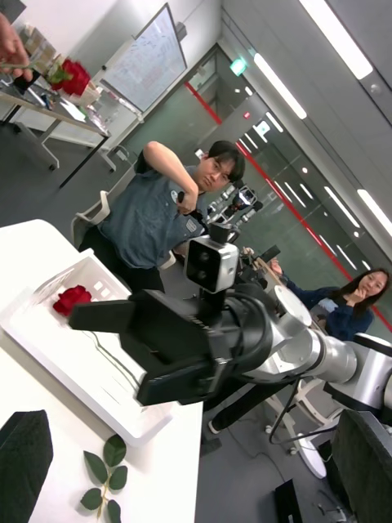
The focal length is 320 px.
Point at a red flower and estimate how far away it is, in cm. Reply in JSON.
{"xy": [73, 292], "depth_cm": 71.5}
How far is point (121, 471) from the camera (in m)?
0.561
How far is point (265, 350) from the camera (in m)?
0.321
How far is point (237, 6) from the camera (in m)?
4.073
